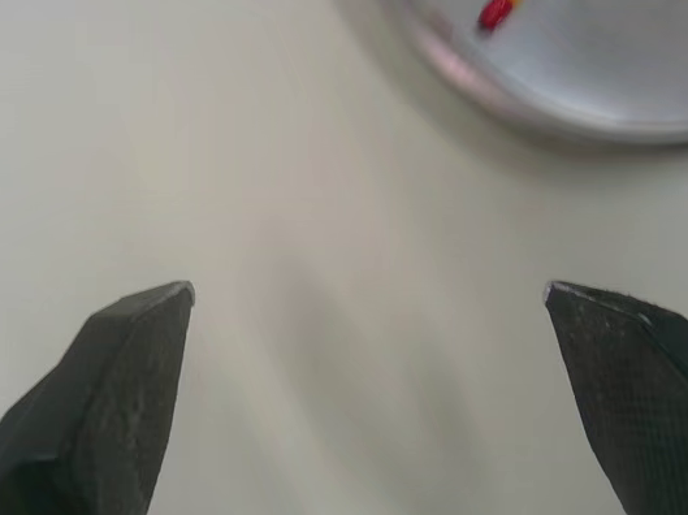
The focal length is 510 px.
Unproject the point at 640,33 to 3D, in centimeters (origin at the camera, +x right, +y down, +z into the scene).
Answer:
(9.5, -7.2, 16.3)

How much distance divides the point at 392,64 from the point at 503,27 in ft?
0.124

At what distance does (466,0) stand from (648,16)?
5.7 cm

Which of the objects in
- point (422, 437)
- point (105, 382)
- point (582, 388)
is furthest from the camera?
point (422, 437)

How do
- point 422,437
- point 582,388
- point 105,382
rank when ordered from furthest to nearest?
point 422,437 → point 582,388 → point 105,382

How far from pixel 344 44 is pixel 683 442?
0.505ft

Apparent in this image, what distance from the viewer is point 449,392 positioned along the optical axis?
14.7 cm

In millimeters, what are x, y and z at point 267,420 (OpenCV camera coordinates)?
(-23, 49, 154)

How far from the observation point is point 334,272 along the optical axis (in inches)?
6.37

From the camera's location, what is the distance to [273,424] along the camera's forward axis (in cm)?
15.4

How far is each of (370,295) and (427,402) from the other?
35 mm

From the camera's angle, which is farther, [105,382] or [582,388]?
[582,388]

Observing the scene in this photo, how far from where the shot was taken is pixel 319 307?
0.160m

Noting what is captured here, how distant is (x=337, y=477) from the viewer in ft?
0.491

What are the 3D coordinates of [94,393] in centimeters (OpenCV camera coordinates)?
(-3.0, 1.6, 6.0)

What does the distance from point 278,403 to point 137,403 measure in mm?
89

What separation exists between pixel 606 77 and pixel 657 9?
2.8 centimetres

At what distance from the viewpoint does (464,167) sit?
16.3cm

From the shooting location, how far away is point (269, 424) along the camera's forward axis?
154 mm

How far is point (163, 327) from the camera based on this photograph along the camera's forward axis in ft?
0.275

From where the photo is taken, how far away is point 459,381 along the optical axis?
0.482 ft

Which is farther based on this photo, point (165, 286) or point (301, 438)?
point (301, 438)
